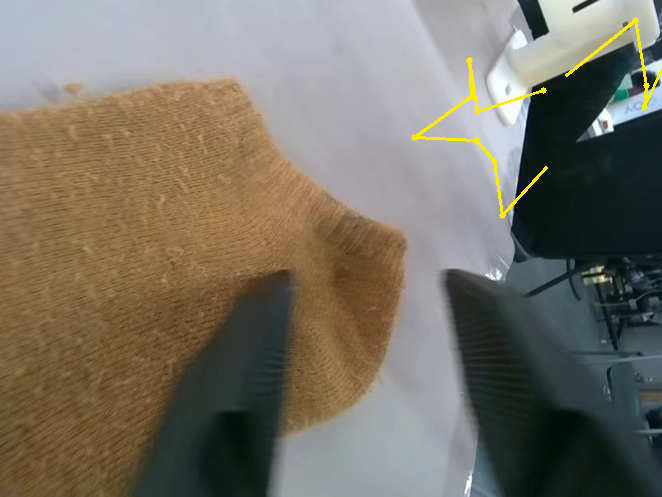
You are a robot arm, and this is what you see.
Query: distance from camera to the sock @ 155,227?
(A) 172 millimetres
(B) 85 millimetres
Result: B
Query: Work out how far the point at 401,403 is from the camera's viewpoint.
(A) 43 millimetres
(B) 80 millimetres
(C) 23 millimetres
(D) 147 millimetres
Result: D
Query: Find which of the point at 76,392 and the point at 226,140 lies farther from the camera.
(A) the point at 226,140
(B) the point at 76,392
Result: A
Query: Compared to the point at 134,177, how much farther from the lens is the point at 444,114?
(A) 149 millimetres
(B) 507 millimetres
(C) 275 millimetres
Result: A
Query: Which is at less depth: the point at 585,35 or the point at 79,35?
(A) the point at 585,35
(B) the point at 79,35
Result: B
